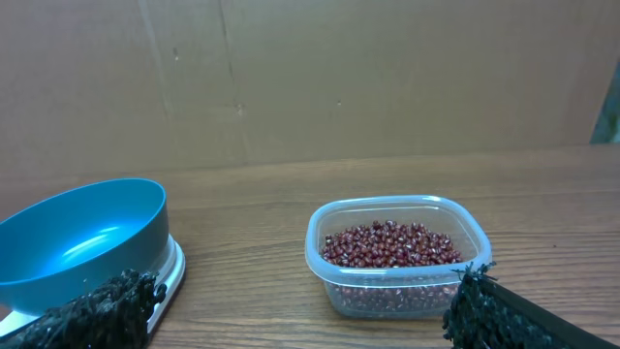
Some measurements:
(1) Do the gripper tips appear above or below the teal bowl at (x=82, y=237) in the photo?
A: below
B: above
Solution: A
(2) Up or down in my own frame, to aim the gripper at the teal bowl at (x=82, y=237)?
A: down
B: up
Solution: A
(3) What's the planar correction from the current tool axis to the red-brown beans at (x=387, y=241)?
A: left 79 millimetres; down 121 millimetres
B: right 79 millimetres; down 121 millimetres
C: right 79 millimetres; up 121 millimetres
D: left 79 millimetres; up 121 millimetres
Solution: B
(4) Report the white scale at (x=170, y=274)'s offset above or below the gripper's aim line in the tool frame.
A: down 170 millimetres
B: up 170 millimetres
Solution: A
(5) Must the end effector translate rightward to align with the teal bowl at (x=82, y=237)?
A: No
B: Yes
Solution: A
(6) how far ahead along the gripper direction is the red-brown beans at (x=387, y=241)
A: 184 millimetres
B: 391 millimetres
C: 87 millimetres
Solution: A
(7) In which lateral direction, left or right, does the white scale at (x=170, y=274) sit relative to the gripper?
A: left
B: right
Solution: A
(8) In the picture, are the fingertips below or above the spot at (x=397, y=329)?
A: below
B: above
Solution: B
